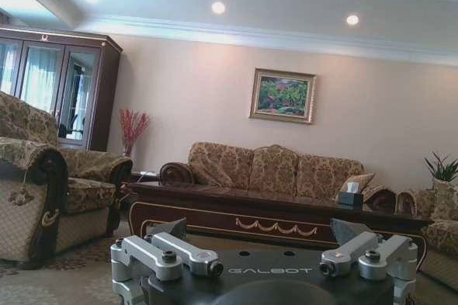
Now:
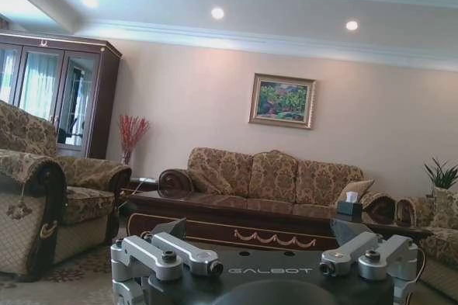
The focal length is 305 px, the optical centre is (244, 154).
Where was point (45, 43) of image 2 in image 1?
[46, 38]
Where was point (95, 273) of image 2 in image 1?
[96, 262]
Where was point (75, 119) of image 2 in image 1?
[76, 115]
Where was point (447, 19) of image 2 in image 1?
[448, 13]
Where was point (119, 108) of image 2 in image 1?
[120, 102]
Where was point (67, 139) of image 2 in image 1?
[68, 135]
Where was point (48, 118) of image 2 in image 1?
[49, 112]
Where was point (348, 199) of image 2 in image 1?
[349, 190]
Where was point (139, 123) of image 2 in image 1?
[140, 118]
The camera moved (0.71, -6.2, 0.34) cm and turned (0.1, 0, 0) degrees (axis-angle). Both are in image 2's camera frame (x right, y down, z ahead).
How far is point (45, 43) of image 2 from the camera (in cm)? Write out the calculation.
In image 1: (46, 38)
Lens distortion: small
Corrected for the turn = (46, 38) rotated by (-0.1, 0, 0) degrees = (46, 39)
Parallax in y = 39 - 43 = -4 px, too small to triangulate
Estimated depth ≈ 359.1 cm
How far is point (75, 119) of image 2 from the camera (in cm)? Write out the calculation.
In image 1: (76, 115)
Lens distortion: small
Corrected for the turn = (76, 115) rotated by (-0.1, 0, 0) degrees = (76, 116)
Parallax in y = 116 - 119 = -3 px, too small to triangulate
Estimated depth ≈ 360.9 cm
